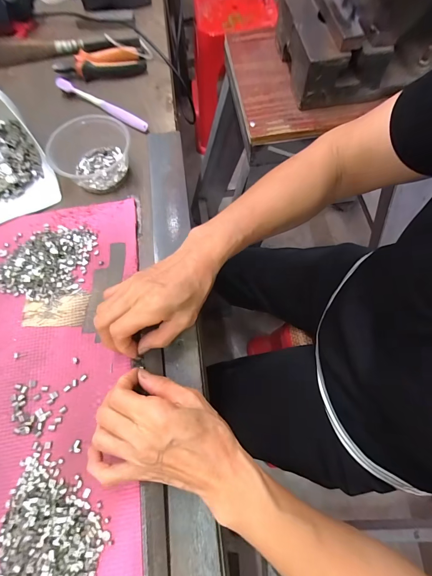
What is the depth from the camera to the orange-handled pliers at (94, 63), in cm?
50.0
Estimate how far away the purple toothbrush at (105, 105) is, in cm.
46.8
